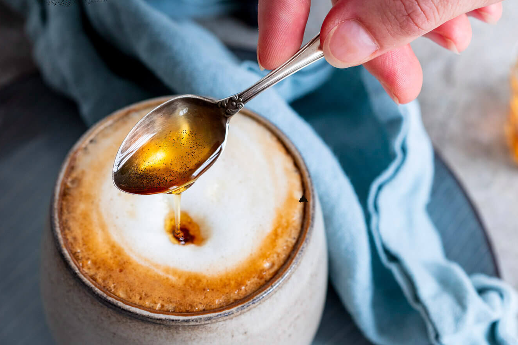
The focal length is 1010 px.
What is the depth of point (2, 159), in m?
0.388
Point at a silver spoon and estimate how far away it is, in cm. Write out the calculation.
Location: (199, 122)
Edge pixels: (115, 185), (319, 45)
Apparent span = sqrt((319 - 115)^2 + (185 - 45)^2) = 247 px
True span: about 7.5 cm
Distance = focal length * true span / apparent span = 1010 * 7.5 / 247 = 30.7 cm
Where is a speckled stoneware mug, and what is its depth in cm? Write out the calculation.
Location: (186, 342)
Edge pixels: (51, 330), (320, 315)
Apparent span = sqrt((320 - 51)^2 + (330 - 315)^2) = 269 px
True span: about 7.9 cm
Distance = focal length * true span / apparent span = 1010 * 7.9 / 269 = 29.7 cm
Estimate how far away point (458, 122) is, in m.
0.478
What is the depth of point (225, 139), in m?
0.311
